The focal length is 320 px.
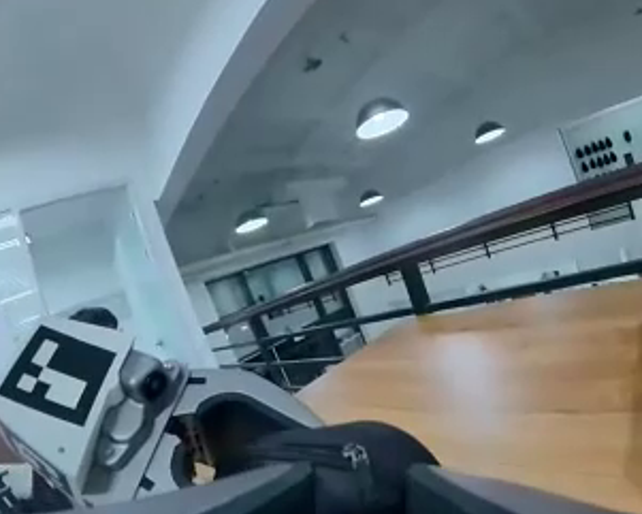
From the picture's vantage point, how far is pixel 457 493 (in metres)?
0.068

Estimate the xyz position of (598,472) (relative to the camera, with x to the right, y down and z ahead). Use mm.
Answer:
(230, 173, 172)

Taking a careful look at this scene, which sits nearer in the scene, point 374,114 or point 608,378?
point 608,378

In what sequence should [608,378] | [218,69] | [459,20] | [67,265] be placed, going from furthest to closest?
[459,20]
[67,265]
[218,69]
[608,378]

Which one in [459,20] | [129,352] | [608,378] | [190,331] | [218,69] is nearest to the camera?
[129,352]

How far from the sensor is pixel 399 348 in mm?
713

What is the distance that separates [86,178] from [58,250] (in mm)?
830

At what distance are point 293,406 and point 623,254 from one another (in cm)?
568.5

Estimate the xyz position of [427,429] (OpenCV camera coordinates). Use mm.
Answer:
(134, 218, 356)

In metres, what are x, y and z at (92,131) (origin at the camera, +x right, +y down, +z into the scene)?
(-1.946, -1.116, 2.459)

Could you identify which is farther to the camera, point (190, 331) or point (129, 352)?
point (190, 331)

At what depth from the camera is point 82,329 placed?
171mm

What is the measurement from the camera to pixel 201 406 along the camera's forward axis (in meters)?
0.187

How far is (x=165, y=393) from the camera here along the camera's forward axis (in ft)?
0.587

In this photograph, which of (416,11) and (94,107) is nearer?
(94,107)

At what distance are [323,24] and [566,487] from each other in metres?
3.538

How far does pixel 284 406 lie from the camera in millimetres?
196

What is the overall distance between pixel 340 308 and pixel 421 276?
18.819 ft

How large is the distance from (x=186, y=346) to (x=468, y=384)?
236.0cm

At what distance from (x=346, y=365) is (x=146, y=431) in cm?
63.7

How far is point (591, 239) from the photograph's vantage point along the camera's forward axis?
13.532ft

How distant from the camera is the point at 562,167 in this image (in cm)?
452.2

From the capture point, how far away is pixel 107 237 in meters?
2.921
